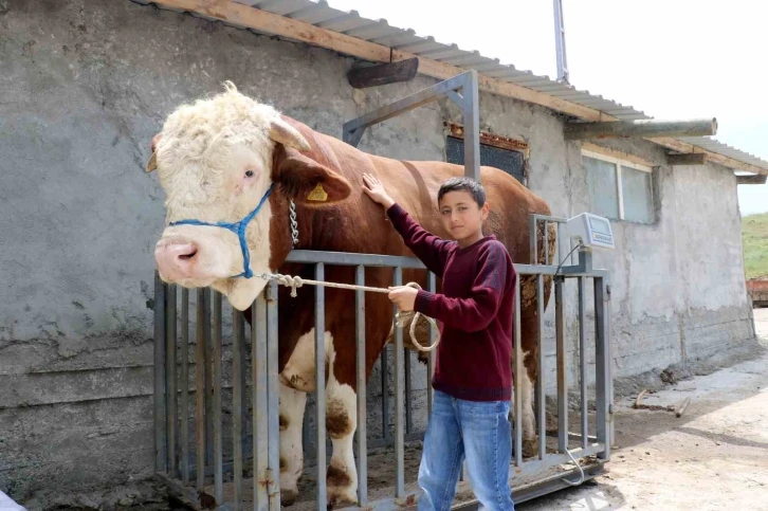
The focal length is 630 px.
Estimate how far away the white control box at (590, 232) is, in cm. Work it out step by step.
Edge pixels: (566, 230), (612, 230)
Physical span ≈ 27.3 cm
Apparent span = 612 - 566 = 46 px
Distance from the camera = focal length * physical span / apparent span = 630 * 27.3 / 46 = 373.9 cm
